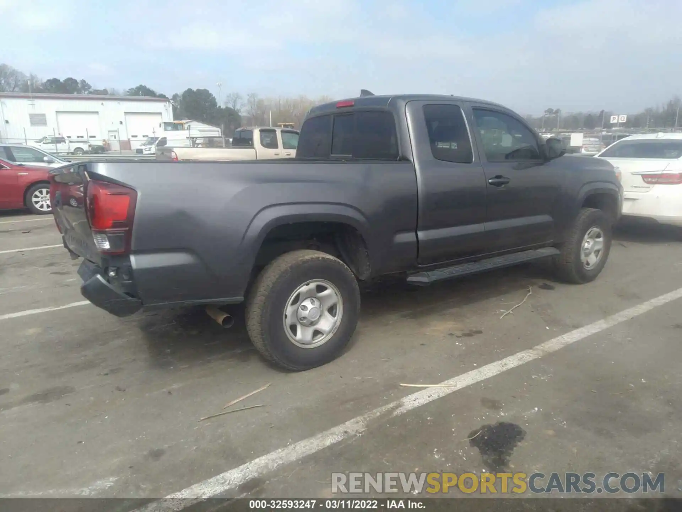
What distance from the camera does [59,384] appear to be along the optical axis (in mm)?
3469

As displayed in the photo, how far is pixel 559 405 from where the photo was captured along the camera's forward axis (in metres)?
3.17

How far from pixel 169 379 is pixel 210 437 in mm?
819

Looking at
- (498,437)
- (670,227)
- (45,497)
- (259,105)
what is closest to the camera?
(45,497)

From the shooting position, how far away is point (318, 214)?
3447mm

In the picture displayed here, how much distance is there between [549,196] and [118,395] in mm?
4150

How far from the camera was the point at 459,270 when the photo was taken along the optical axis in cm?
431

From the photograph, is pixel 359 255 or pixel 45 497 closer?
pixel 45 497

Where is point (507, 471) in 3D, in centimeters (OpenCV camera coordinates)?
(86, 111, 258)

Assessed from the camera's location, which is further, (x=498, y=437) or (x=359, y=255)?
(x=359, y=255)

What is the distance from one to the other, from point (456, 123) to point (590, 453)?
279 cm

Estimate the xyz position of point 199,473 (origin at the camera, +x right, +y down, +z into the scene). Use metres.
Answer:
(-0.73, 1.12, 2.57)

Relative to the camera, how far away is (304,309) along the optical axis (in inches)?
140

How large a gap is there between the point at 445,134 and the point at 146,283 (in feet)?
8.86

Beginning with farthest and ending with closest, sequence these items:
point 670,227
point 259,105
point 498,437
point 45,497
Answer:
point 259,105
point 670,227
point 498,437
point 45,497

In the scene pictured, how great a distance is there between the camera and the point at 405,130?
4031 mm

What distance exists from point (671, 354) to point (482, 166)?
6.88 ft

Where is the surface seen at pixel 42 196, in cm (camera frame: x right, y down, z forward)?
(-642, -129, 1074)

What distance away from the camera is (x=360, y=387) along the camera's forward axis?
11.2ft

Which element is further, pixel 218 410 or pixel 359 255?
pixel 359 255

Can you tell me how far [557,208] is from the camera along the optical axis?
5.01 metres

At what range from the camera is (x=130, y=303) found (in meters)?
3.05

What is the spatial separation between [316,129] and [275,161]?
142 cm
